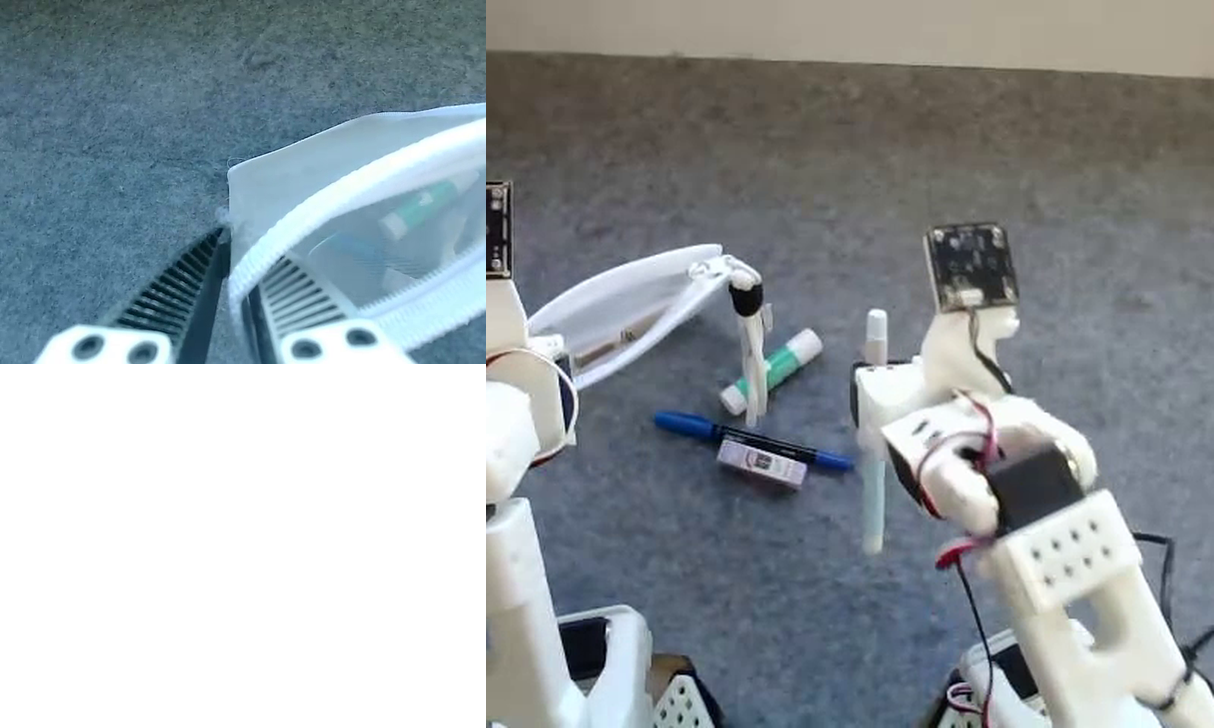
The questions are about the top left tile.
**depth from camera for the point at (228, 247)**
12.9 centimetres.

**depth from camera for the point at (110, 200)**
31.7 centimetres.

**depth from camera for the point at (232, 112)**
32.5 centimetres.

**depth from camera for the point at (51, 188)**
32.9 centimetres.

**depth from camera for the point at (437, 144)**
9.4 centimetres.

**depth from camera for the point at (286, 14)**
34.6 centimetres.

**Tell me the distance from the viewpoint to the point at (304, 95).**
31.8 centimetres.

